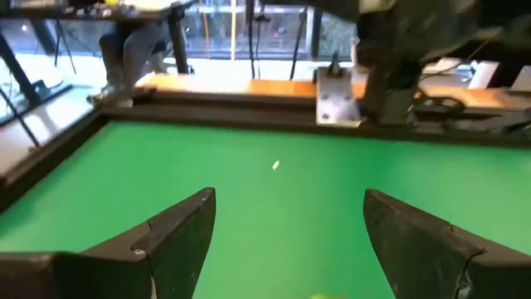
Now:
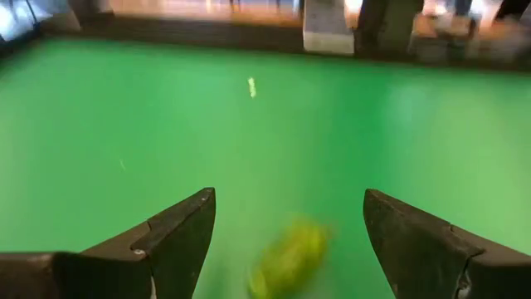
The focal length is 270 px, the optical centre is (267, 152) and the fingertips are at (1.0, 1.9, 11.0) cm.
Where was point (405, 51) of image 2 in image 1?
[405, 124]
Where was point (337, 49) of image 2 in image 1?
[344, 122]
